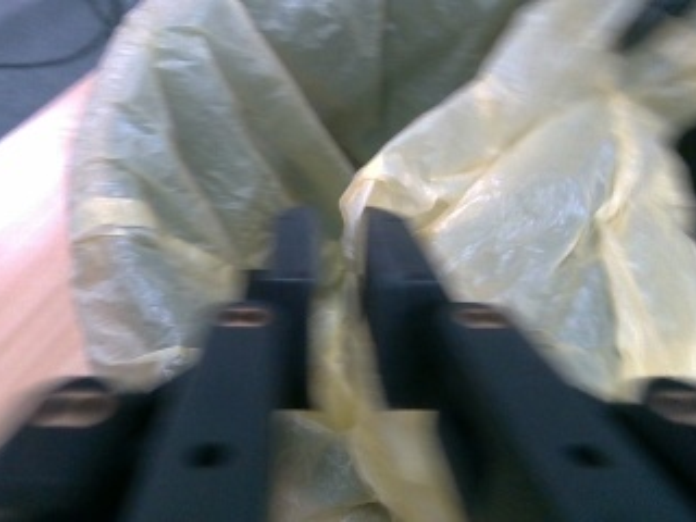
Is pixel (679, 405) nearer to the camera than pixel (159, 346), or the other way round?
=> It looks like pixel (679, 405) is nearer.
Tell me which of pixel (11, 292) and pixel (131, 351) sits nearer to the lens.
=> That's pixel (131, 351).
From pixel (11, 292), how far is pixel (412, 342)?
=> approx 41.6 cm
